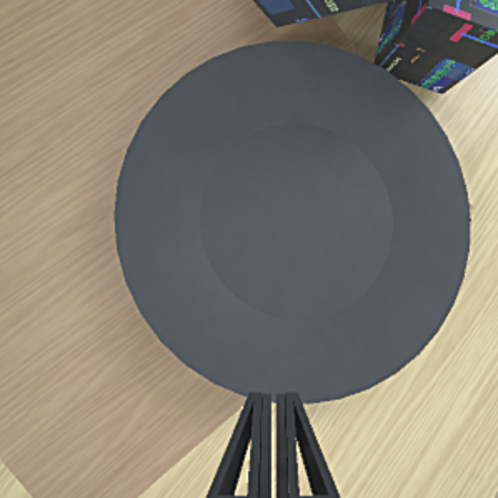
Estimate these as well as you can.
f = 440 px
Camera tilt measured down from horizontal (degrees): 82 deg
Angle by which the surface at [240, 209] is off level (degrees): 0 deg
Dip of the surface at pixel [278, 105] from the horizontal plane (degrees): 22 deg
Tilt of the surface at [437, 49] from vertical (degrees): 0 deg
